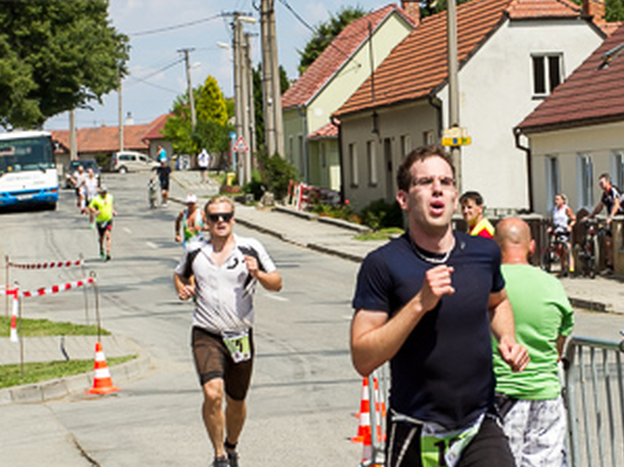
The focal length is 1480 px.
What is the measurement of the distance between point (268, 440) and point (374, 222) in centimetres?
3615

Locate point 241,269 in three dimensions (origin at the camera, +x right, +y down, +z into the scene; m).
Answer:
(-0.50, 0.26, 10.58)

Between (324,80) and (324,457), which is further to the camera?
(324,80)

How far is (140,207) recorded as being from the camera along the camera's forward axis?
65.2m

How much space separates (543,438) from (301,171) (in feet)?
236

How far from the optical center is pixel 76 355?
2011 cm

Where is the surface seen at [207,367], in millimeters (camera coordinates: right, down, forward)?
(-719, 934, 10353)

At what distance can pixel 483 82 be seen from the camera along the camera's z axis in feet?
163

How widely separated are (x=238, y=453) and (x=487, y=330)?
22.4 feet

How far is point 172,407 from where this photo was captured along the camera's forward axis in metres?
15.2

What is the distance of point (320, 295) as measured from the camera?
1121 inches

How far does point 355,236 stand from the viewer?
150 ft

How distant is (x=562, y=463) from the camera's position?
696 centimetres

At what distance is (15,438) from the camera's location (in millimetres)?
13625

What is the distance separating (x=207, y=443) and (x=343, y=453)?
153 cm

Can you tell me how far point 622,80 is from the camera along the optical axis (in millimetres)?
36642

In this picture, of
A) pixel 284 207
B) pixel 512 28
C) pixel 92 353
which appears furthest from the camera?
pixel 284 207

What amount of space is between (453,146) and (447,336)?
3266 centimetres

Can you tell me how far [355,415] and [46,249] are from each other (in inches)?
1249

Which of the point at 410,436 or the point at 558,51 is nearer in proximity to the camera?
the point at 410,436

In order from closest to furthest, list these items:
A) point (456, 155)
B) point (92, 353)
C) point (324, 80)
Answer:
point (92, 353) → point (456, 155) → point (324, 80)

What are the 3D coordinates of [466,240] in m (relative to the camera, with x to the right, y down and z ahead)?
(0.58, 0.03, 5.56)

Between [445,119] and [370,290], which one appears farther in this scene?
[445,119]
